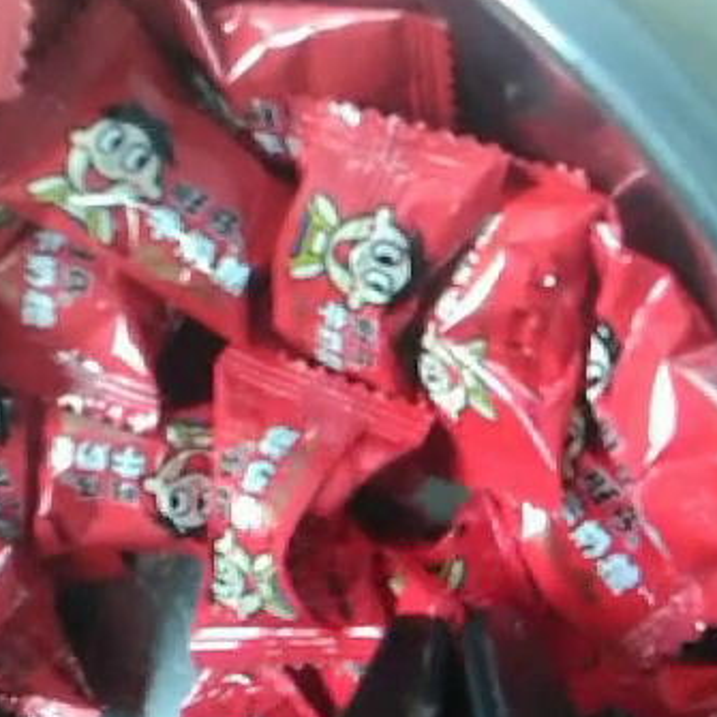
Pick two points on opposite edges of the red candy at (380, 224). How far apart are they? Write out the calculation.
Actual size ≈ 3.2 cm
Endpoints: (337, 369), (410, 125)
Size in the image = √((410 − 337)² + (369 − 125)²) = 255 px
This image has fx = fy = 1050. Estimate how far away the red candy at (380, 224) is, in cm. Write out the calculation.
Depth = focal length × actual size ÷ size in the image = 1050 × 3.2 ÷ 255 = 13.2 cm
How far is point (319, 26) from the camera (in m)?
0.123
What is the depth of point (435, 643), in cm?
10.6
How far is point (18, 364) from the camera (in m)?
0.140
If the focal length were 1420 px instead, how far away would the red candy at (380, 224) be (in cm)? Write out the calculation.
Depth = focal length × actual size ÷ size in the image = 1420 × 3.2 ÷ 255 = 17.8 cm
